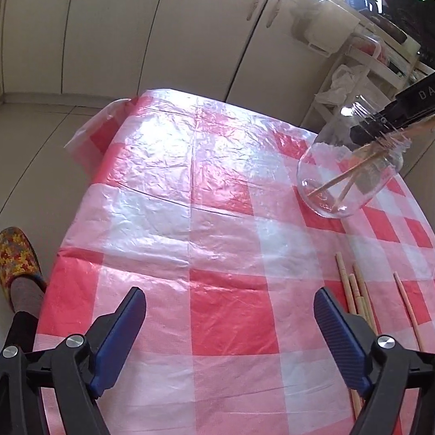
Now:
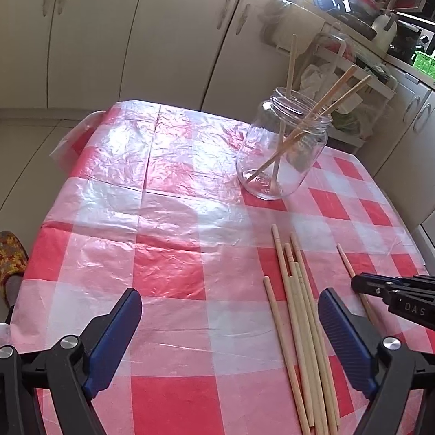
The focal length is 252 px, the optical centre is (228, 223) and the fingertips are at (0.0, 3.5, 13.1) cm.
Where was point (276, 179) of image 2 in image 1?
[343, 199]
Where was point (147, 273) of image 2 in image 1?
[209, 323]
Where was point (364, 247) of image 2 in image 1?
[414, 273]
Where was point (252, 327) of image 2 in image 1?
[325, 377]
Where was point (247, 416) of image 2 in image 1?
out of view
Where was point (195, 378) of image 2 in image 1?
out of view
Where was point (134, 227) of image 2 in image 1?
[185, 259]
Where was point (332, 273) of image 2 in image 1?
[391, 304]
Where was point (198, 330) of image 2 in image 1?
[272, 390]
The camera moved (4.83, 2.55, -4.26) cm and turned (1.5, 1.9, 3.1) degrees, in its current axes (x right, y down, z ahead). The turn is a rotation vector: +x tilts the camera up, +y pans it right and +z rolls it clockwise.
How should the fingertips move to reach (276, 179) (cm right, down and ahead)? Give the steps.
In image 1: (343, 199)
Lens distortion: too large to triangulate
Estimated depth ≈ 26.7 cm
Right of the camera ≈ 5.2 cm
Down from the camera ≈ -4.8 cm
From the fingertips = (right, down, depth) − fingertips = (5.2, -4.8, 26.7) − (0.0, 3.5, 13.1) = (5.2, -8.3, 13.6) cm
Between the fingers? no
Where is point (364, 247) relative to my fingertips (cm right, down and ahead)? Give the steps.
In image 1: (414, 273)
Lens distortion: too large to triangulate
Estimated depth ≈ 29.8 cm
Right of the camera ≈ 18.1 cm
Down from the camera ≈ 3.1 cm
From the fingertips = (right, down, depth) − fingertips = (18.1, 3.1, 29.8) − (0.0, 3.5, 13.1) = (18.1, -0.4, 16.7) cm
Between the fingers? no
